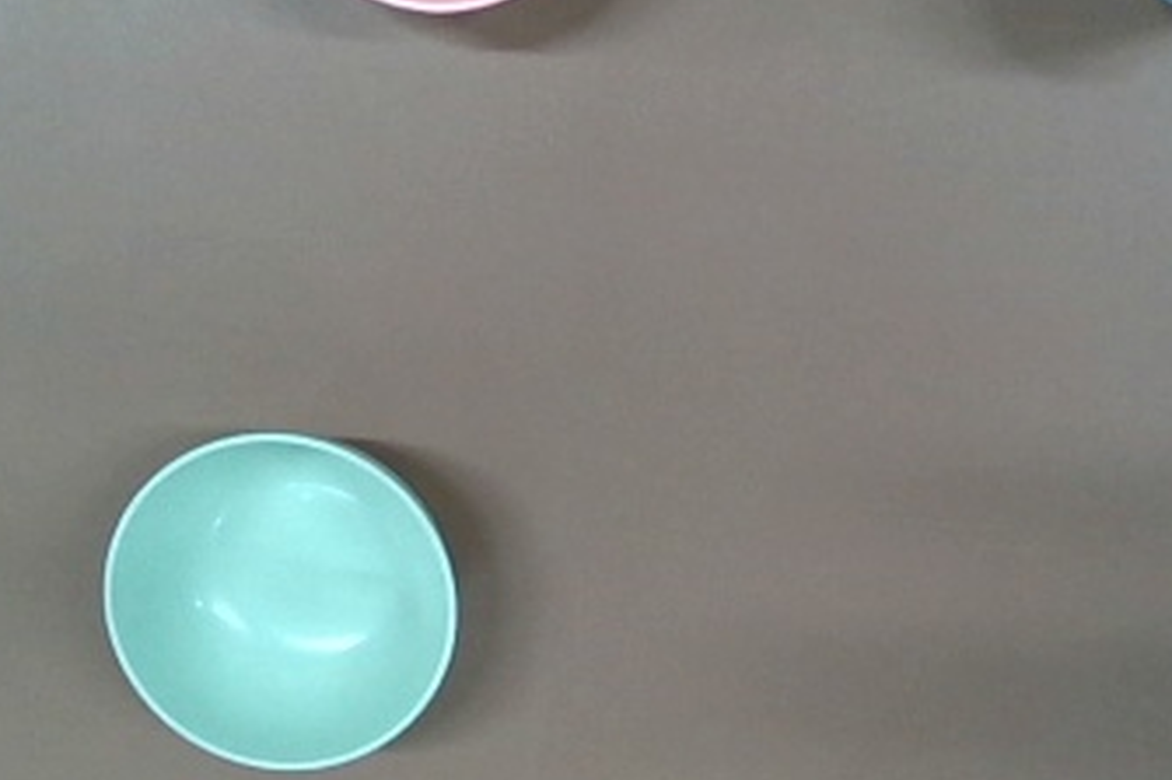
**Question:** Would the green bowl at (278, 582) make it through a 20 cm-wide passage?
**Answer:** Yep

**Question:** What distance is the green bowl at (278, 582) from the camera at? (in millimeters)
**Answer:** 561

